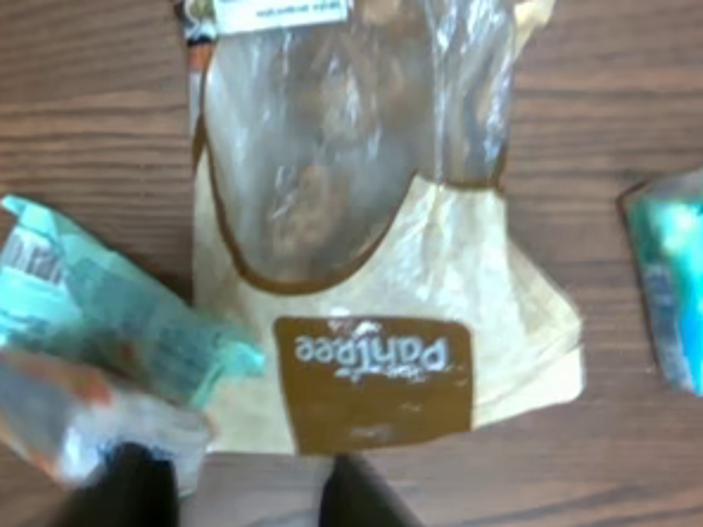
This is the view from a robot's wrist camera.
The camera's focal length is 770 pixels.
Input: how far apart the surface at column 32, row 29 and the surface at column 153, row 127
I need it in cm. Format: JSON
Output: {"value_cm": 6.3}
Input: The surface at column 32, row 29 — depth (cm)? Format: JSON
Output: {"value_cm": 29.0}
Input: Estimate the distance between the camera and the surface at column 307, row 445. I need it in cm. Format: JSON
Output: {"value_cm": 30.7}
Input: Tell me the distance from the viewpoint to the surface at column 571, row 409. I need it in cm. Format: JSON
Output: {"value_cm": 32.3}
